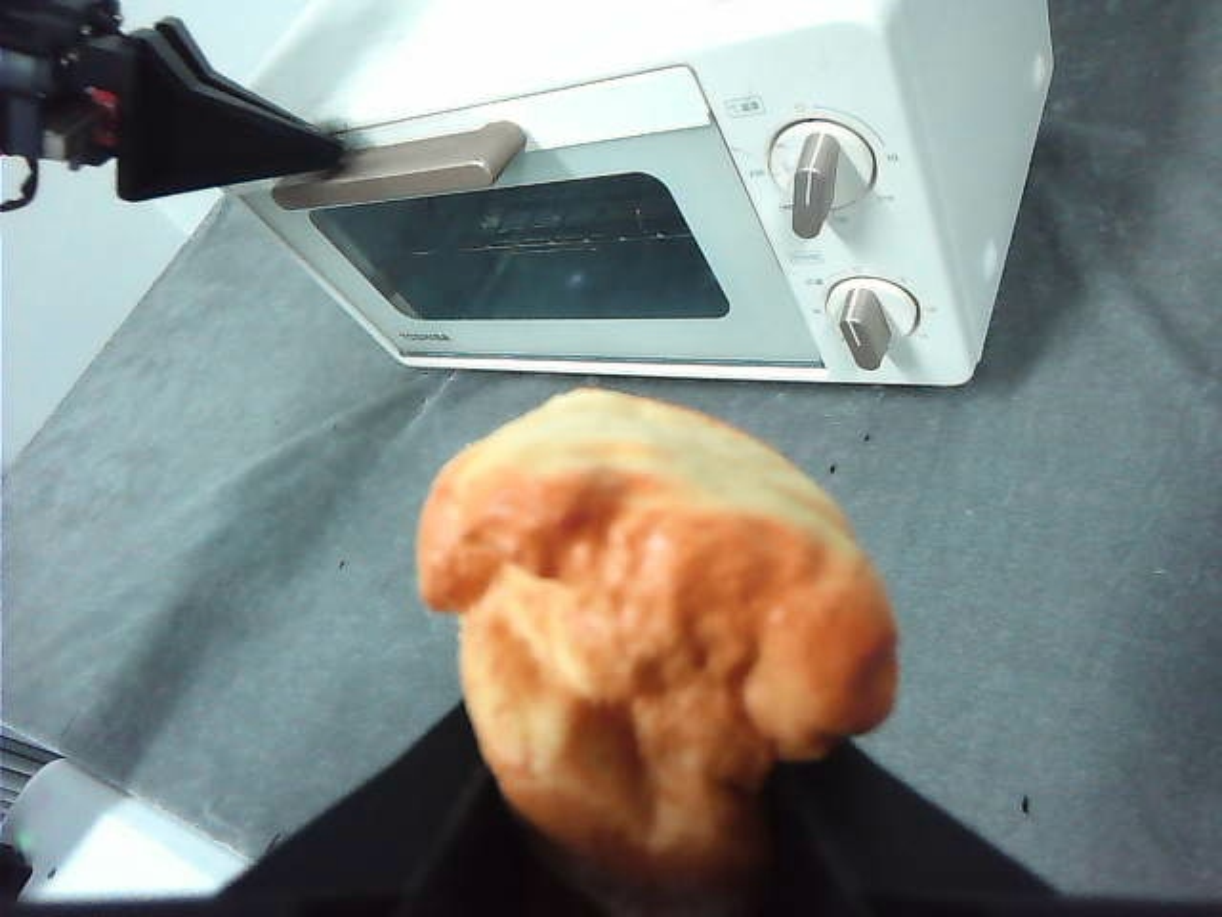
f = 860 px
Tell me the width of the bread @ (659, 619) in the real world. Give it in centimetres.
roughly 4.7 centimetres
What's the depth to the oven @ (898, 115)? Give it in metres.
roughly 0.266 metres
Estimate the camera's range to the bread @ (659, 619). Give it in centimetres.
roughly 7.7 centimetres
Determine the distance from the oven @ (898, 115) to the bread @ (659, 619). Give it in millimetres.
roughly 238 millimetres
